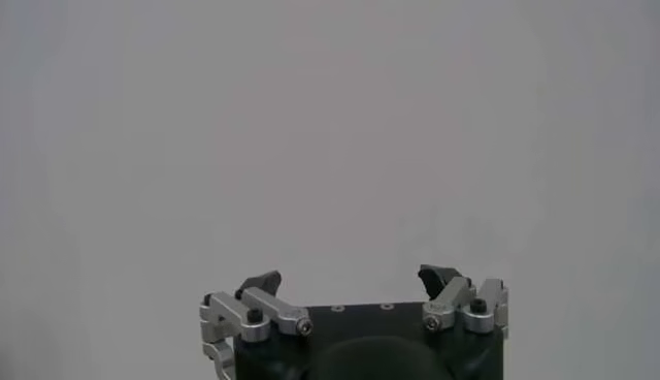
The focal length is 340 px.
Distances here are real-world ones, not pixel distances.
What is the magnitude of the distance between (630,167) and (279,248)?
16.17 inches

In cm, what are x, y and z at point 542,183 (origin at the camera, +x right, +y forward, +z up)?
(22.0, 35.2, 1.4)

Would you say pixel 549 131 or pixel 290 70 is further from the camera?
pixel 290 70

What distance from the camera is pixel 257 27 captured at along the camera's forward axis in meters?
0.46

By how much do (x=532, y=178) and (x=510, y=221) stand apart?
0.05 metres

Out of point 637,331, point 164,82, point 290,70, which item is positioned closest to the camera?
point 637,331

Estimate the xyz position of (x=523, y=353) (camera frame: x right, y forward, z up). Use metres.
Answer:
(0.210, 0.371, -0.173)

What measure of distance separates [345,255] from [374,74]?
0.23m

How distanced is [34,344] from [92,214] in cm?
32.7

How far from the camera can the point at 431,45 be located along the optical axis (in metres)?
0.39

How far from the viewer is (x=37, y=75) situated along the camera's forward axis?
53.5cm

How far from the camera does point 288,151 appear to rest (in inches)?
18.39

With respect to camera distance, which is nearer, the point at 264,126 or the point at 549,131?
the point at 549,131

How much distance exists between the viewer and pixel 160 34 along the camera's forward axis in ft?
1.66

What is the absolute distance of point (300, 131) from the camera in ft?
1.50

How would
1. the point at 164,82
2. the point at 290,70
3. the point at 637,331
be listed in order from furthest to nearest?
1. the point at 164,82
2. the point at 290,70
3. the point at 637,331

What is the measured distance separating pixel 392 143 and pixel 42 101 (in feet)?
1.88

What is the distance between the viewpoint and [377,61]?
0.41 metres

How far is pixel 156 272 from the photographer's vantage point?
558mm

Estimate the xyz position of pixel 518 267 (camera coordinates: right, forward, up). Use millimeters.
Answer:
(200, 364, -77)

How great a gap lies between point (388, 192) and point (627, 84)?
0.858 feet

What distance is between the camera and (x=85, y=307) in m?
0.62

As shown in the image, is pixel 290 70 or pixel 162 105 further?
pixel 162 105
